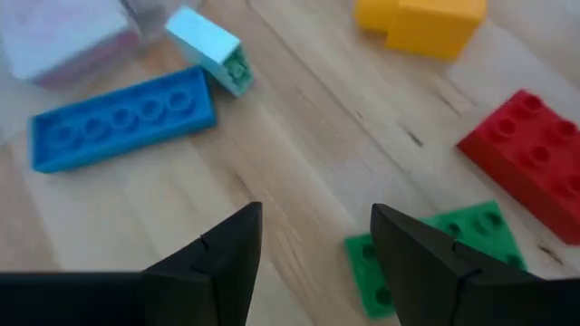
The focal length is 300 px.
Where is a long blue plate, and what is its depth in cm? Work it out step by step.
Position in the image: (122, 118)
Edges: (32, 149), (210, 94)
Span in pixels = sqrt((210 - 32)^2 + (149 - 94)^2) = 186 px
Actual span ≈ 9.9 cm
Depth = focal length * actual span / span in pixels = 300 * 9.9 / 186 = 16.0 cm
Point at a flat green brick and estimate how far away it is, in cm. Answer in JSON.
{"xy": [478, 236], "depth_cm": 11.6}
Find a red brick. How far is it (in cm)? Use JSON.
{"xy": [531, 155], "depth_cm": 12.2}
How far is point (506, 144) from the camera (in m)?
0.125
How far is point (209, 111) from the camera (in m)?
0.151
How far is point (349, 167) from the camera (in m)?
0.148
